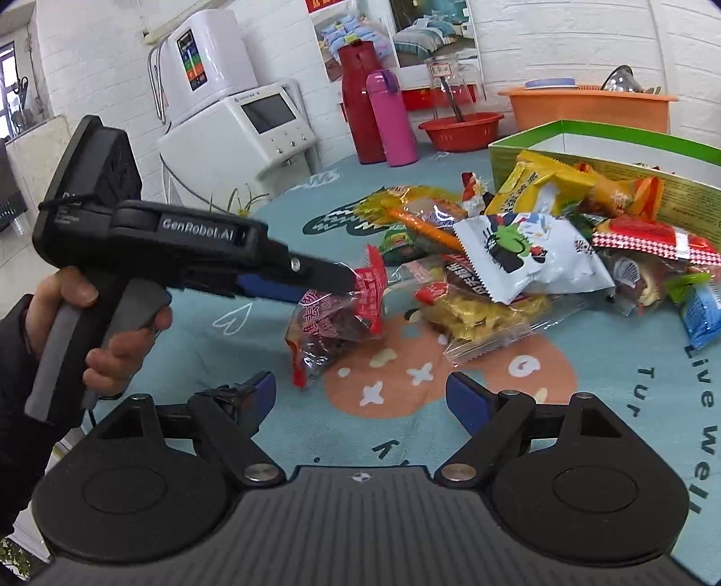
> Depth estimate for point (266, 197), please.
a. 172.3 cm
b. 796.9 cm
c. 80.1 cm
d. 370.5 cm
c
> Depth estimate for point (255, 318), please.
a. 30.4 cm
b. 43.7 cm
a
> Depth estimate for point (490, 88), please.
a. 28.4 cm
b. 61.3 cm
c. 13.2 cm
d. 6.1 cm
b
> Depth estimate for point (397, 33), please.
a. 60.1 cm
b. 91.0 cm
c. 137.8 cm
a
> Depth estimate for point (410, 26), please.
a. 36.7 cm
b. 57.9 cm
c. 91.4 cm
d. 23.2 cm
b
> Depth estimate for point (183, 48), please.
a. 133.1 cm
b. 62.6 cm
b
